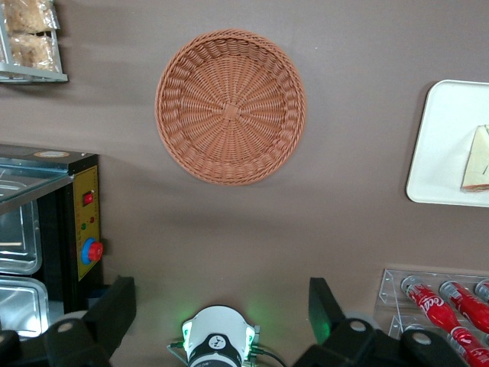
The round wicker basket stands 57 mm high.
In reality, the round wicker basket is 290 mm wide.
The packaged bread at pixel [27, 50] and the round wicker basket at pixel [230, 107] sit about 386 mm from each other.
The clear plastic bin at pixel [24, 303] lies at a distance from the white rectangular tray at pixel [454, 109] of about 987 mm.
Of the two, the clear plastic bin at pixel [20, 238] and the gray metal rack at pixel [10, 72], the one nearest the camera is the gray metal rack.
